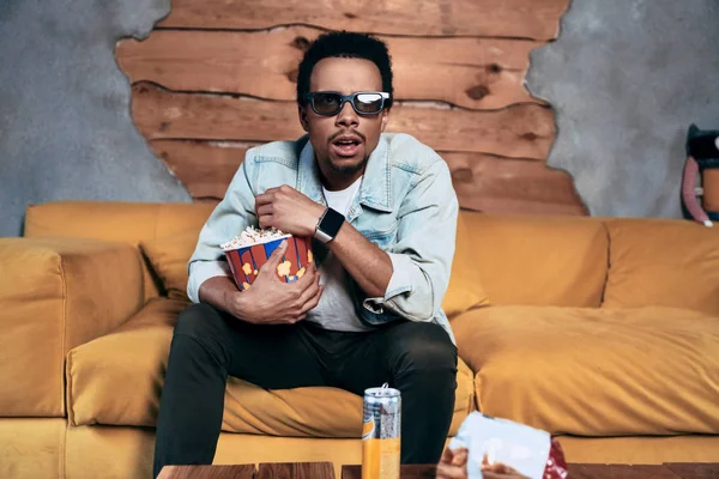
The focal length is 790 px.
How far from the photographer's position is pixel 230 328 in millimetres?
1716

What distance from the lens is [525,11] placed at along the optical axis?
9.39 feet

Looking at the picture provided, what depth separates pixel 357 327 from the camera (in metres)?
1.79

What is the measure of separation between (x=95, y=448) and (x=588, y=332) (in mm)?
1241

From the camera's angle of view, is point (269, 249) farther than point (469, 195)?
No

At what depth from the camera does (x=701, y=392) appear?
1857 millimetres

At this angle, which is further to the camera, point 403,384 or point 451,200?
point 451,200

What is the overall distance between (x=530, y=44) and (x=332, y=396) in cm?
168

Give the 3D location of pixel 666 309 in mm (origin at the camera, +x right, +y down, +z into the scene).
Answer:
(936, 213, 2396)

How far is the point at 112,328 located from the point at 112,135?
0.99 metres

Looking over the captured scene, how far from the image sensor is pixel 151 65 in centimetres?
280

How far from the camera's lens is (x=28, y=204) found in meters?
2.83

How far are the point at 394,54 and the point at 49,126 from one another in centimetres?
126

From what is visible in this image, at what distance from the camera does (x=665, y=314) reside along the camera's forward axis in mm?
2332

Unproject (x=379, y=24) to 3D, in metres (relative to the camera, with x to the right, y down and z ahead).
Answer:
(0.07, -0.77, 2.83)

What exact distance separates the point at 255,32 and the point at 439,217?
1326mm

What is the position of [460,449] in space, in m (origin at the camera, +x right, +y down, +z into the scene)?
(0.12, 0.26, 0.96)

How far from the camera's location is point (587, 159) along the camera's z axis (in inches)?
115

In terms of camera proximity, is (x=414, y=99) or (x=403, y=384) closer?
(x=403, y=384)

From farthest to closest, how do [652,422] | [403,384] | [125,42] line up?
[125,42], [652,422], [403,384]

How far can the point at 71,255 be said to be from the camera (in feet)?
6.23

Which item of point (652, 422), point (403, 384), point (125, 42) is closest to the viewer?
point (403, 384)

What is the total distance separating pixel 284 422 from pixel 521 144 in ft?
5.09
